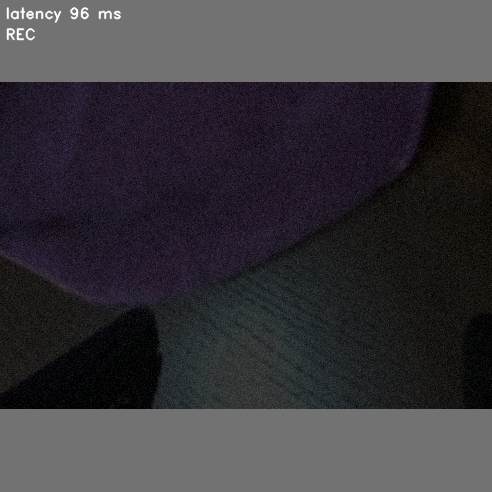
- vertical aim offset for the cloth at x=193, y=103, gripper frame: 0.01 m up.
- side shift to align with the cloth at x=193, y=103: 0.05 m to the left.
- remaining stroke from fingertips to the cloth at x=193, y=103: 0.14 m.
